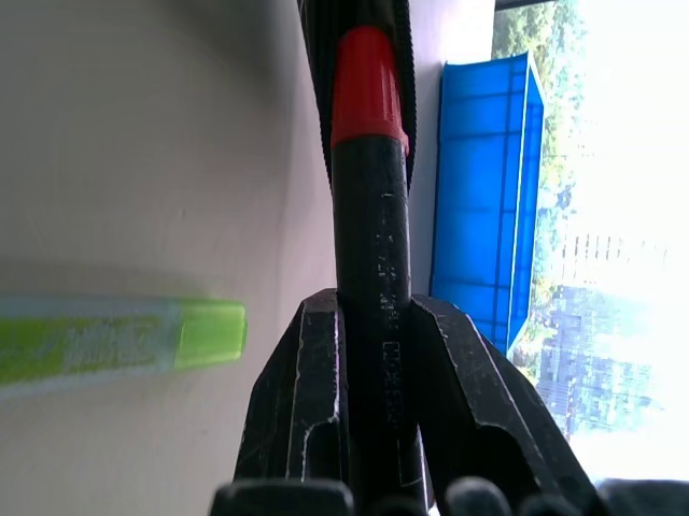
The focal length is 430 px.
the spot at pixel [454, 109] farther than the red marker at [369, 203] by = 34.1 centimeters
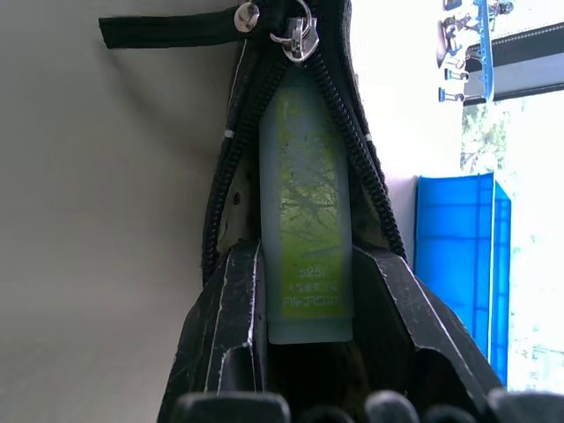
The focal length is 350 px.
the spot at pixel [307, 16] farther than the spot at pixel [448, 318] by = 2.0 centimeters
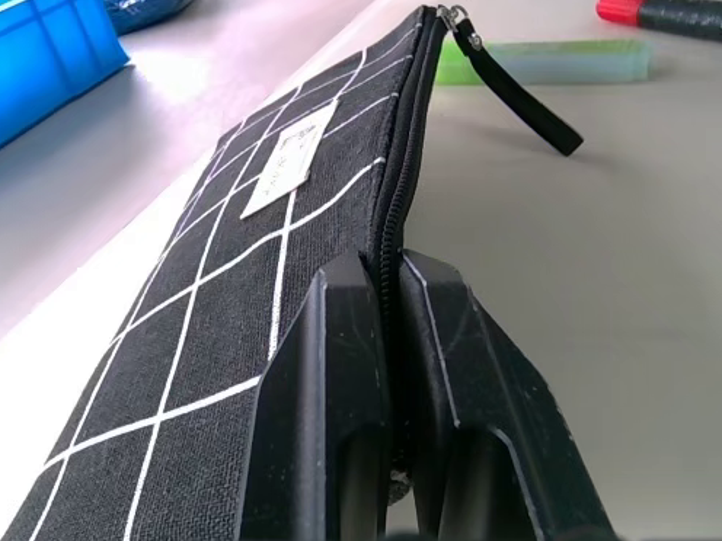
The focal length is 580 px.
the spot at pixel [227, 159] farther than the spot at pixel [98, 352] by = 5.2 centimeters
